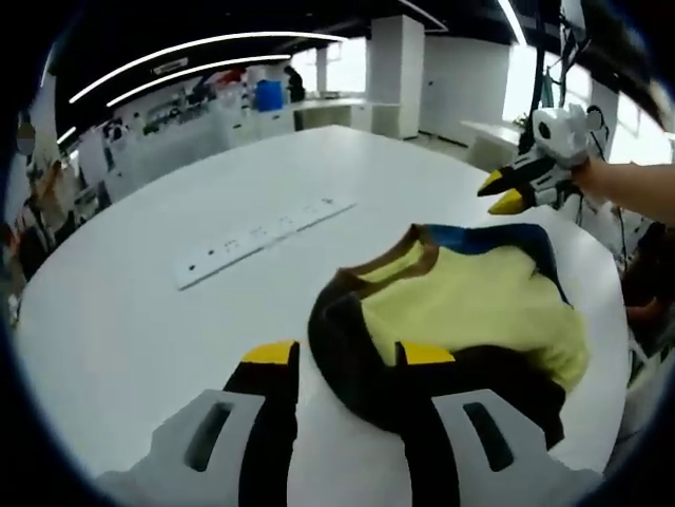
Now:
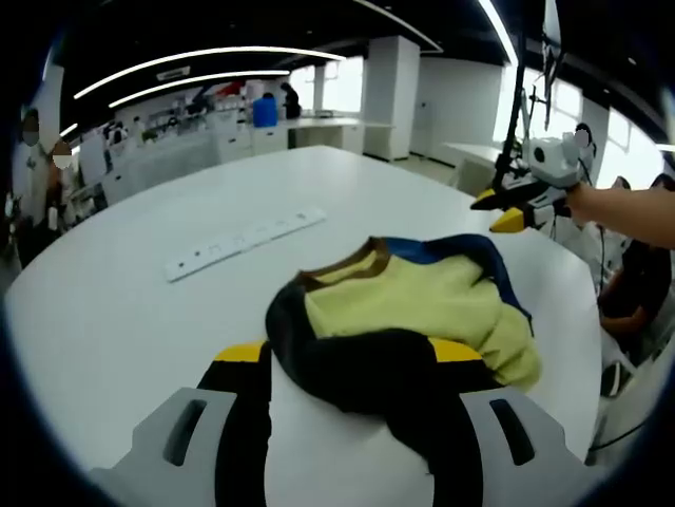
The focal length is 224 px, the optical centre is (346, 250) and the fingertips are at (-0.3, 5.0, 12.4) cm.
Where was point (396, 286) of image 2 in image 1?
[450, 283]
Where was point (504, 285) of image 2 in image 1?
[553, 276]
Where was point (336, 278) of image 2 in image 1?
[384, 276]
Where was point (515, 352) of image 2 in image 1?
[573, 350]
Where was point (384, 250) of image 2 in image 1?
[430, 241]
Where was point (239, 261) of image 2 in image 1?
[263, 258]
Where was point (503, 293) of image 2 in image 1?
[558, 285]
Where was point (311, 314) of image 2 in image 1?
[368, 322]
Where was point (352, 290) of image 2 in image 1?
[407, 292]
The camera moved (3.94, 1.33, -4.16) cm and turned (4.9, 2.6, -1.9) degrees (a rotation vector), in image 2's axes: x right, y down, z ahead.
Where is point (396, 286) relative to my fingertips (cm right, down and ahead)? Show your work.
Same point in image 1: (450, 283)
Lens distortion: too large to triangulate
Estimated depth ≈ 26.2 cm
Right of the camera ≈ 6.0 cm
Down from the camera ≈ 4.4 cm
From the fingertips = (right, down, depth) − fingertips = (6.0, 4.4, 26.2) − (-0.3, 5.0, 12.4) = (6.3, -0.6, 13.8) cm
If I closed now, would that point be between the fingertips? no
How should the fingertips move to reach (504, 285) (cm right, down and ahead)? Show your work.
Same point in image 1: (553, 276)
Lens distortion: too large to triangulate
Estimated depth ≈ 22.9 cm
Right of the camera ≈ 20.0 cm
Down from the camera ≈ 4.5 cm
From the fingertips = (right, down, depth) − fingertips = (20.0, 4.5, 22.9) − (-0.3, 5.0, 12.4) = (20.3, -0.5, 10.5) cm
If I closed now, would that point be between the fingertips? no
